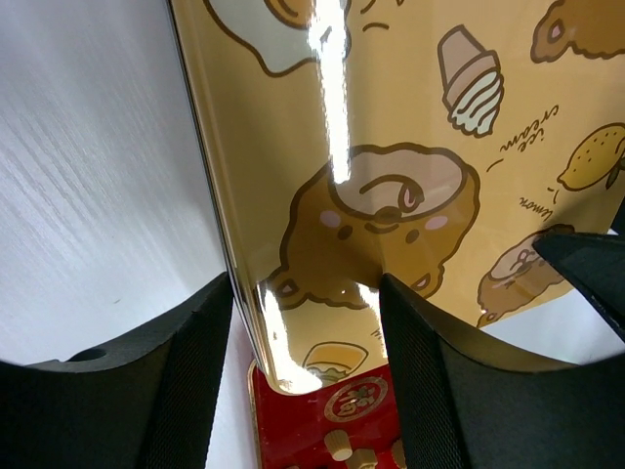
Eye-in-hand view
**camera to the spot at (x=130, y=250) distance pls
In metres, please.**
0.171 metres

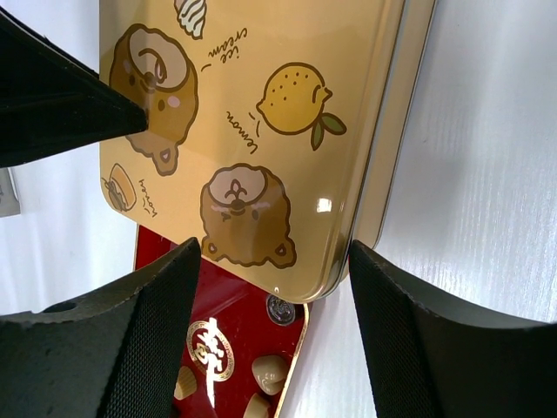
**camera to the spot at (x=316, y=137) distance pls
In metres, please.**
0.140 metres

